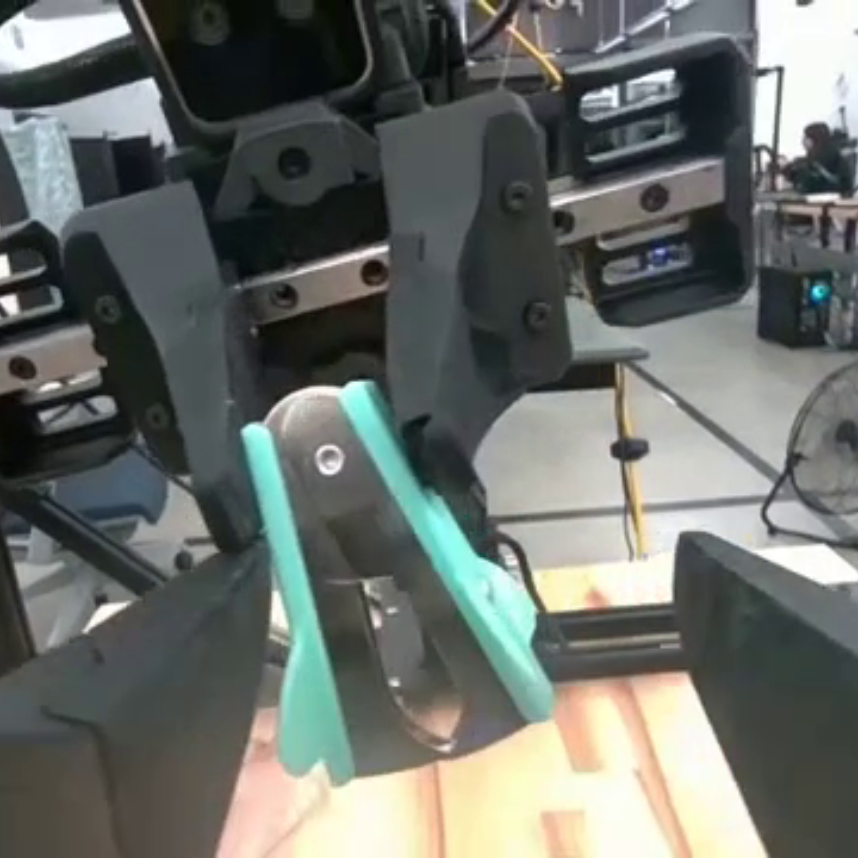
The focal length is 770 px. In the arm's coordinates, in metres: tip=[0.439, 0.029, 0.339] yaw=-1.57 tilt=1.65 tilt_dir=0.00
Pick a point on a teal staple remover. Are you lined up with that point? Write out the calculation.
Teal staple remover: pixel (365, 597)
Where the gripper would land if it went straight down: (479, 564)
Offset right in the image ≈ -0.016 m
Offset up in the image ≈ -0.003 m
Image right, in the arm's axes = (cos(yaw), sin(yaw)) = (cos(-1.57), sin(-1.57)) = (0.001, -1.000)
Image up, in the arm's axes = (-sin(yaw), cos(yaw)) = (1.000, 0.001)
Move = offset right · image right + offset up · image up = -0.016 · (0.001, -1.000) + (-0.003) · (1.000, 0.001) = (-0.003, 0.016) m
Goal = tip + move = (0.439, 0.029) + (-0.003, 0.016) = (0.436, 0.045) m
Distance to move = √((-0.003)² + 0.016²) = 0.016 m
Lined up (within 0.02 m)? 0.016 < 0.02, so yes
